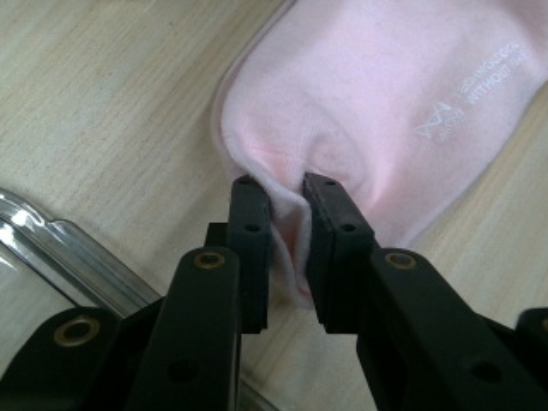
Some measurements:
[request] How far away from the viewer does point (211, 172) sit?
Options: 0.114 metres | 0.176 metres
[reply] 0.114 metres
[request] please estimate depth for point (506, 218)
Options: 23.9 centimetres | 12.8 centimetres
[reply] 12.8 centimetres
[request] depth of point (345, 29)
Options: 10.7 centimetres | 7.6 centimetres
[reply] 10.7 centimetres
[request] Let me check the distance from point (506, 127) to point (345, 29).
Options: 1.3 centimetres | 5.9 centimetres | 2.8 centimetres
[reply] 5.9 centimetres
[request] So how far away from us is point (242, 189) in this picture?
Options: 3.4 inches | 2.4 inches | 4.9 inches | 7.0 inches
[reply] 3.4 inches
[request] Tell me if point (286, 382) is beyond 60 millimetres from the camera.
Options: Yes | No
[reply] Yes
